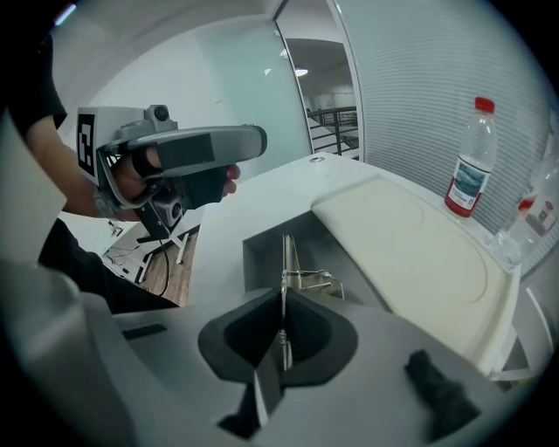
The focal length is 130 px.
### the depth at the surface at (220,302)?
~0.072 metres

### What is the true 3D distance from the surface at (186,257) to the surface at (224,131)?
~2.018 metres

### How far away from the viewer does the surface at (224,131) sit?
~0.074 metres

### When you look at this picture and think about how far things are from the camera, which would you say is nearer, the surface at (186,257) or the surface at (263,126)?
the surface at (263,126)

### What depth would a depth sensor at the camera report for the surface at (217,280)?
~0.219 metres

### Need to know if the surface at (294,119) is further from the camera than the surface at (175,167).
yes

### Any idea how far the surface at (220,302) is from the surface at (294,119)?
~1.883 metres

